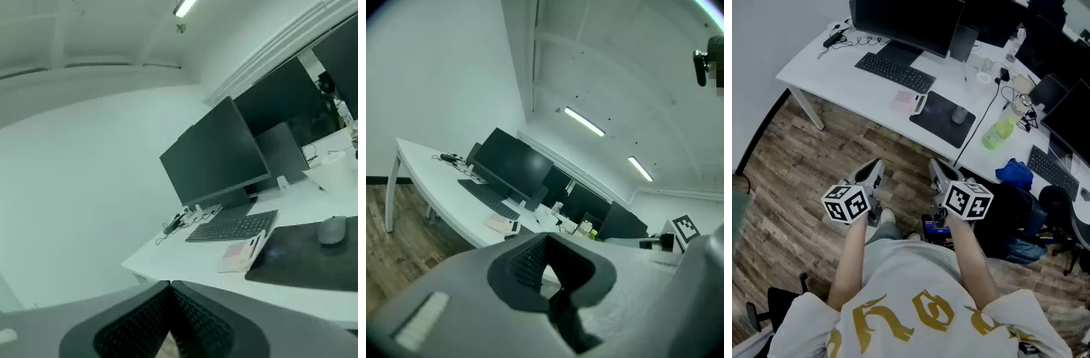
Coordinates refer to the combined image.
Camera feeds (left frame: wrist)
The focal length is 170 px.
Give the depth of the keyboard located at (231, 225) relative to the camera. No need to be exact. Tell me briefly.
That's 0.6 m.
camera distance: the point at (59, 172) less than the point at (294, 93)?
no
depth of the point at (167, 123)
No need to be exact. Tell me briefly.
I'd say 2.6 m.
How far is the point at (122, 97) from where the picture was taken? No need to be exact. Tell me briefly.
Approximately 2.4 m.
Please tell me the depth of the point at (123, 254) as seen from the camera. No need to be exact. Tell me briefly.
Approximately 1.6 m.
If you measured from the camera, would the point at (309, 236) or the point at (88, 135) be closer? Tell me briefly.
Going with the point at (309, 236).
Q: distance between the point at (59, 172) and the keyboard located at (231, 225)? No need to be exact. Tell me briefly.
~1.8 m
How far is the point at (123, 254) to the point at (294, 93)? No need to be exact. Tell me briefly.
About 1.9 m.
